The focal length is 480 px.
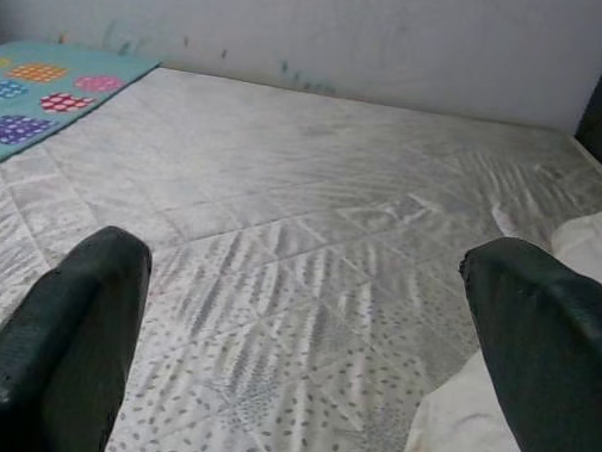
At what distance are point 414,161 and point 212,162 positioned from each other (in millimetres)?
443

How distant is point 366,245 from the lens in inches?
31.07

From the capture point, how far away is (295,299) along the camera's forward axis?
0.65 metres

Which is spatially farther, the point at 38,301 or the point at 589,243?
the point at 589,243

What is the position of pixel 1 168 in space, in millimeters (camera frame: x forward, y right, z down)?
(820, -523, -100)

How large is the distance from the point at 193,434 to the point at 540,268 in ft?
1.47

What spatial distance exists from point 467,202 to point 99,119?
792 mm

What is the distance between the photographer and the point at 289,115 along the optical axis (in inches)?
48.37

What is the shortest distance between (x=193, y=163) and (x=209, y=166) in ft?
0.10

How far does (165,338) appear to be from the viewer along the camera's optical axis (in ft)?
1.82

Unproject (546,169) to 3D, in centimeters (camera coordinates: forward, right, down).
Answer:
(114.2, 55.5, -12.7)

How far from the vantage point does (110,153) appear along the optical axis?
928 millimetres

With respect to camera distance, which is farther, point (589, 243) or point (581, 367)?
point (589, 243)

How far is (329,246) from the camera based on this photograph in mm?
769

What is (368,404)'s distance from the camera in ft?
1.72

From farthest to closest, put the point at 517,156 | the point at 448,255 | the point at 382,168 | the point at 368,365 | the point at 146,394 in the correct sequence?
1. the point at 517,156
2. the point at 382,168
3. the point at 448,255
4. the point at 368,365
5. the point at 146,394

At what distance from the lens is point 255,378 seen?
1.736 feet

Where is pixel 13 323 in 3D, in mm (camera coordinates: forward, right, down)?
(63, -39, 13)

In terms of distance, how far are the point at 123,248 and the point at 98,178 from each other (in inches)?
32.47

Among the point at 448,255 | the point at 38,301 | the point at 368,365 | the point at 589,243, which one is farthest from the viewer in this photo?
the point at 448,255

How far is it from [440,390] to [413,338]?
0.504 ft

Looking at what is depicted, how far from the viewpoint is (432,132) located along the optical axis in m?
1.25
